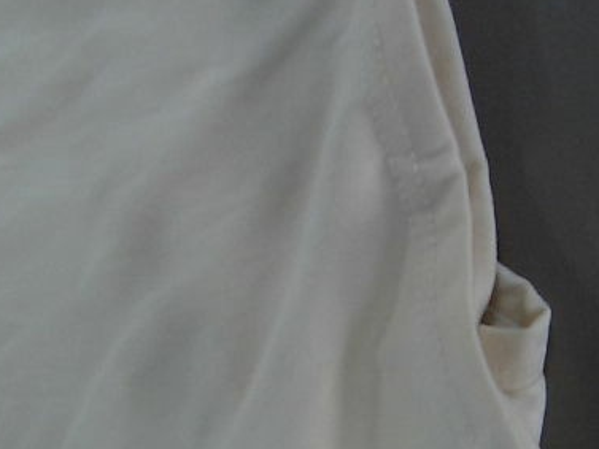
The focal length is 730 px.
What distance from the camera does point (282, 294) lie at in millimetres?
228

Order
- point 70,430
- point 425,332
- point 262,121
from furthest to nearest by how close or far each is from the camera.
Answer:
point 70,430 > point 262,121 > point 425,332

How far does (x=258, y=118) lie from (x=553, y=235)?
9.5cm

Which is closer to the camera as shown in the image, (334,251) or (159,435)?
(334,251)

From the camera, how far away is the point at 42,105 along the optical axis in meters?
0.272

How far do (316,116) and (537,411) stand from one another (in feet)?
0.347

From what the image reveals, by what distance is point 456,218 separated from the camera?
20.1 centimetres

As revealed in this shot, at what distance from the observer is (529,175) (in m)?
0.204

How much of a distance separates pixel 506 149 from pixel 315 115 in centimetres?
5.7

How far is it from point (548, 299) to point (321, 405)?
73mm

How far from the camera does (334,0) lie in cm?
22.0

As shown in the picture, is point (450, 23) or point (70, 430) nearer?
point (450, 23)

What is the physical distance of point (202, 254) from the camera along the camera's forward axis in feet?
0.791

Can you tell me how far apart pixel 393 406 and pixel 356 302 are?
1.26 inches

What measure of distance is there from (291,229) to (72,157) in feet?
0.302

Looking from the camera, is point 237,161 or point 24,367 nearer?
point 237,161

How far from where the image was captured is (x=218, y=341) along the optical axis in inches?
9.37

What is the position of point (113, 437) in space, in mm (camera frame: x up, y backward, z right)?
(-76, -258, -67)

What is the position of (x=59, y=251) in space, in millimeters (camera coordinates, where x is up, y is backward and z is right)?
(-10, -270, -89)

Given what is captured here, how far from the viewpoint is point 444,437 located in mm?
199

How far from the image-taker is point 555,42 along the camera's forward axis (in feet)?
0.659

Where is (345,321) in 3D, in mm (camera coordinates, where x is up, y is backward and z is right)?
(-29, -216, 14)

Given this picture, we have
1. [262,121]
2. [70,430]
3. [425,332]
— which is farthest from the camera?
[70,430]
